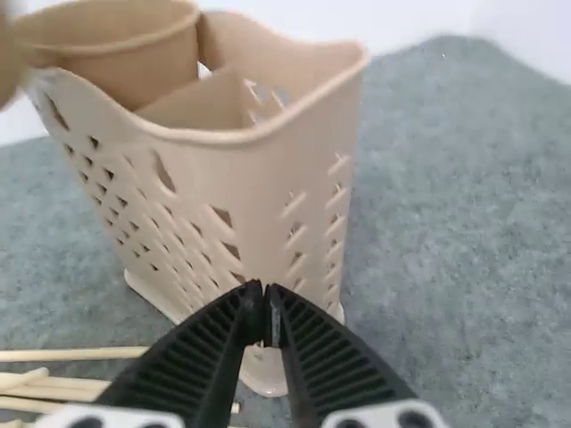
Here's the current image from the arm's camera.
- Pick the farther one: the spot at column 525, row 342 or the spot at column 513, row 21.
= spot at column 513, row 21
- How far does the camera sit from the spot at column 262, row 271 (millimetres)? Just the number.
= 142
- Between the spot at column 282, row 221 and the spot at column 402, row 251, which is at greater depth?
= spot at column 402, row 251
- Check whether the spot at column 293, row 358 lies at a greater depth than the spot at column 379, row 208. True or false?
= false
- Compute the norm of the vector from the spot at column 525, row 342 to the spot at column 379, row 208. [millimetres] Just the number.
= 129
